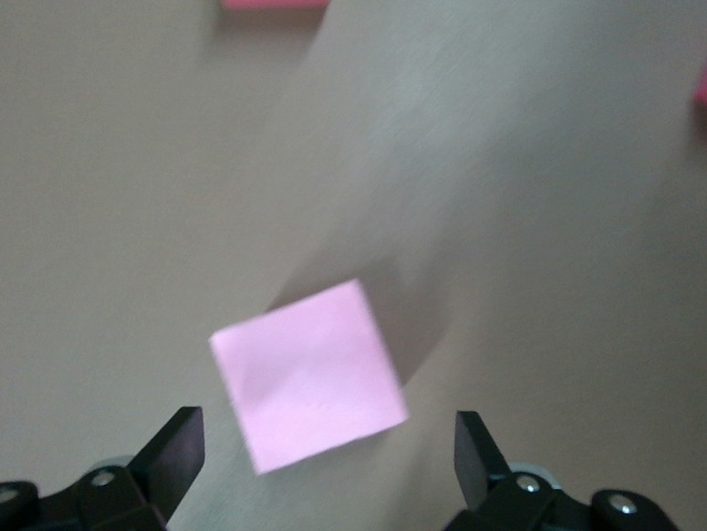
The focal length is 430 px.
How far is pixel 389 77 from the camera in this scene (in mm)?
243

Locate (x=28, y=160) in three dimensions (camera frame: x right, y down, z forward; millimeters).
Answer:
(-192, -64, 248)

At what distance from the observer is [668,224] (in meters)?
0.23

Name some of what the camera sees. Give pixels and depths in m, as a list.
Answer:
- pink block (310, 375): 0.172 m

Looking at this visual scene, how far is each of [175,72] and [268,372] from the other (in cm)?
18.8

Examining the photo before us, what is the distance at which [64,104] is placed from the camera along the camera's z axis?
0.821 feet

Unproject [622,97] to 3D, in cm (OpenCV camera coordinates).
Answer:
(14.8, -9.6, 23.6)

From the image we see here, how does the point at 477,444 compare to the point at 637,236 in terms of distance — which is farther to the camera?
the point at 637,236

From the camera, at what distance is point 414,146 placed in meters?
0.24

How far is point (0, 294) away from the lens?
242 mm

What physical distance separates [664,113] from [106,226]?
1.046 ft

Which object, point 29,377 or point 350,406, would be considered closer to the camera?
point 350,406

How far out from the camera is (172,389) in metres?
0.23

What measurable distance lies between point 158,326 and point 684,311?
284mm

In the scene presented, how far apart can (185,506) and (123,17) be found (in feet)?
0.93

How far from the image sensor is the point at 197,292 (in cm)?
23.8

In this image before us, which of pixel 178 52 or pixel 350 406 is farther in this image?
pixel 178 52

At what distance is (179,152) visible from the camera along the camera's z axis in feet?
0.80
